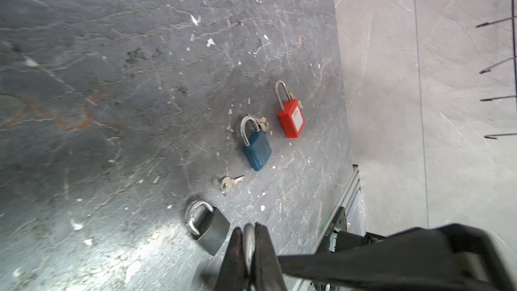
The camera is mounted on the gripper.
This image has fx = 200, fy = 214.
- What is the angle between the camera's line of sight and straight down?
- 52°.
